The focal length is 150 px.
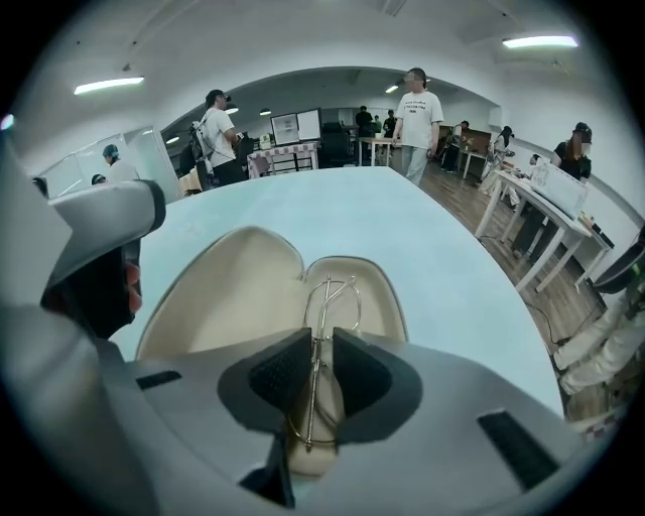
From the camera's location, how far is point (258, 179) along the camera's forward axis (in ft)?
1.720

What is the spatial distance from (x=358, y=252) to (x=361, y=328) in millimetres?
98

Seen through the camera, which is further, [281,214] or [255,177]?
[255,177]

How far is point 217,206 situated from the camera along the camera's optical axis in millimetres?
383

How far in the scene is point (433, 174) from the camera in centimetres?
286.7

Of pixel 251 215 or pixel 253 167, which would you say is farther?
pixel 253 167

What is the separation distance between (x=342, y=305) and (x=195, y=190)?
11.375ft

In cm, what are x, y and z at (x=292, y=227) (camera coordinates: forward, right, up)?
(25.4, -5.0, 4.9)

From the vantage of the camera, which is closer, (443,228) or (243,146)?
(443,228)

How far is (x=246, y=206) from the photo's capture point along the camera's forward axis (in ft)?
1.140

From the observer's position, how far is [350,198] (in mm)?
319

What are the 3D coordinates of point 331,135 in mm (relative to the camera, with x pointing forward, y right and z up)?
(2184, 147, 2043)

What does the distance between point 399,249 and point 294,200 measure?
0.253 metres

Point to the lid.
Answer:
(227, 292)

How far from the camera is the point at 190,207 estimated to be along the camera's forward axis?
0.435m

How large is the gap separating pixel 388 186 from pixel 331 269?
33.2 cm

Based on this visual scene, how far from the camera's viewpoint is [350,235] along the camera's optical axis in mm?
223

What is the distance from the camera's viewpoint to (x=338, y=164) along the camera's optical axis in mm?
2298
